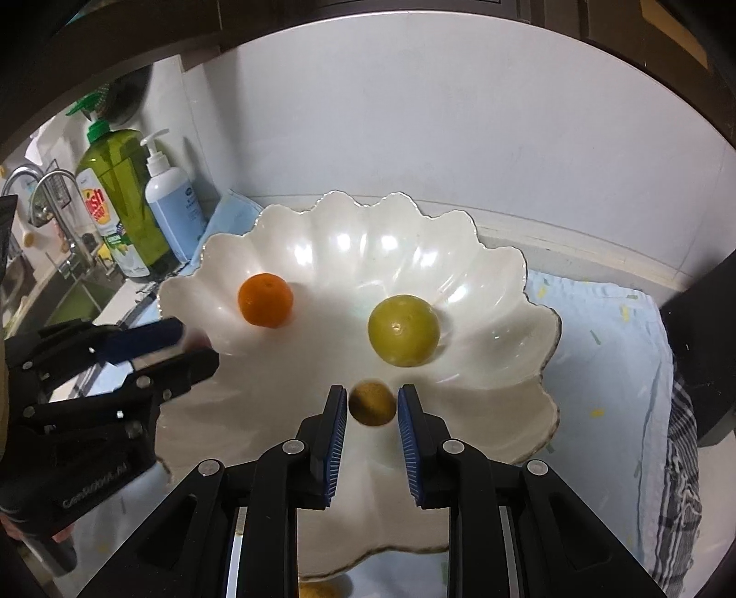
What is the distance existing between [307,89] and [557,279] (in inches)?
11.78

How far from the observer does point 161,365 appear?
0.10m

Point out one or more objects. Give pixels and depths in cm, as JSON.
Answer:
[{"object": "white-blue pump bottle", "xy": [170, 203], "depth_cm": 24.6}, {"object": "brown-yellow fruit", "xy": [371, 403], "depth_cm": 11.9}, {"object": "white scalloped bowl", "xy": [483, 276], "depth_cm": 19.8}, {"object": "green fruit", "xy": [403, 330], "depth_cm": 17.1}, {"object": "orange fruit", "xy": [266, 300], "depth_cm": 21.0}, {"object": "cloth", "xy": [607, 345], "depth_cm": 18.4}]

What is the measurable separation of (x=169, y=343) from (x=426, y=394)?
166mm

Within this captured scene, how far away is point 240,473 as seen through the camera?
0.07 m

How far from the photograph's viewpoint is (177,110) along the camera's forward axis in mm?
209

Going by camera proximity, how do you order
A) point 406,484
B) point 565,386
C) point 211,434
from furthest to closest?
point 565,386, point 211,434, point 406,484

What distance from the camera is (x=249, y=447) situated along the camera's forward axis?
157 millimetres

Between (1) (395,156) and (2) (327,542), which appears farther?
(1) (395,156)

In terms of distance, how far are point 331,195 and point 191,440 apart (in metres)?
0.23

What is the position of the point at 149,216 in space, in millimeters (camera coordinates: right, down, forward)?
(-280, -125, 258)

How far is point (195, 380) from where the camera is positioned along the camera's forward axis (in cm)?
11.8

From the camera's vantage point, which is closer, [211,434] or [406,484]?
[406,484]

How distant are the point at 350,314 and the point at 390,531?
0.17m

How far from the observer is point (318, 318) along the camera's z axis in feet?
0.77

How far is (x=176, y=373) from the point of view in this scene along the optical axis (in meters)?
0.10

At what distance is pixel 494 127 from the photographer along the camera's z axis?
17.7 cm

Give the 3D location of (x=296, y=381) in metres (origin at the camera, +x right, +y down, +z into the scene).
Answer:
(-0.055, 0.047, 0.197)
